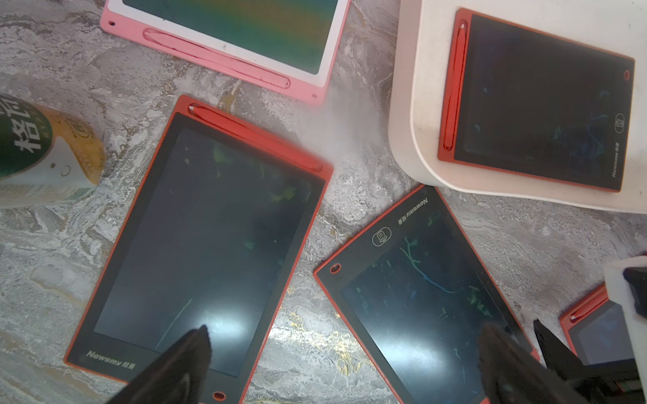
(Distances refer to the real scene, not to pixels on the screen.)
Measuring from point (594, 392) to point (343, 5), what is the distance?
355 millimetres

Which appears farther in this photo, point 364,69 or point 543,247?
point 543,247

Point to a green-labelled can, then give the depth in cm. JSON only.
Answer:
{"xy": [13, 144], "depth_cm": 15.9}

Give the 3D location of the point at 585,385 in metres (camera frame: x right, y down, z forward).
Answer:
(0.197, 0.129, 0.205)

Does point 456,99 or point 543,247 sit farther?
point 543,247

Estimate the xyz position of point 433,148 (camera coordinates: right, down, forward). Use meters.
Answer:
(0.110, -0.050, 0.268)

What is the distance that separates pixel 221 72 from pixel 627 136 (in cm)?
43.3

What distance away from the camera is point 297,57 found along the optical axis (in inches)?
9.78

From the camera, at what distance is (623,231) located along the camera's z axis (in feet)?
0.989

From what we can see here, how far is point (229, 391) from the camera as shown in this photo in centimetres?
26.3

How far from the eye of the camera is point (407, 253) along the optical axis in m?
0.272

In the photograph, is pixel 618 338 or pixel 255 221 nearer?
pixel 255 221

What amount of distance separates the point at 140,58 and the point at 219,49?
0.213ft

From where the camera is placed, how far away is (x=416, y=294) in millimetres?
276

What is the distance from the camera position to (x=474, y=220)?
0.282m

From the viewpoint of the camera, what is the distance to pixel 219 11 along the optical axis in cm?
24.0

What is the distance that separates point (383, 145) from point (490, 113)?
0.374 ft

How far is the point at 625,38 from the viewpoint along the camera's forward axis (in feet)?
0.931
